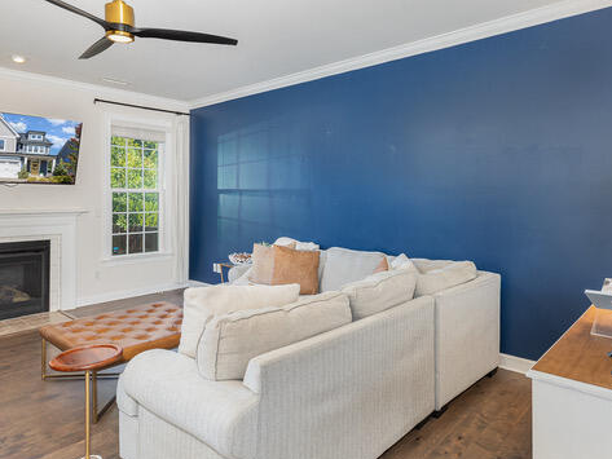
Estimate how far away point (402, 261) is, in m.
3.37
